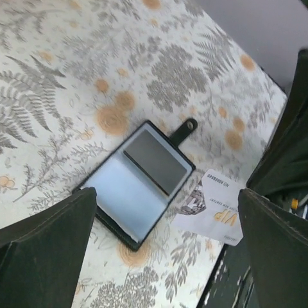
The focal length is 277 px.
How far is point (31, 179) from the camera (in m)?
0.30
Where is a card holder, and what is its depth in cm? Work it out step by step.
Location: (122, 192)
Edge pixels: (121, 144), (174, 197)
Size in the image = sqrt((174 - 121)^2 + (197 - 144)^2) = 75 px
True size: about 10.0 cm
Distance = focal length * true size / size in the image = 277 * 10.0 / 75 = 36.9 cm
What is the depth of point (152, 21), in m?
0.50
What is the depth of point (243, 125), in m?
0.52
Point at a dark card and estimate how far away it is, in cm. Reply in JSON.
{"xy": [156, 159], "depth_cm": 37.8}
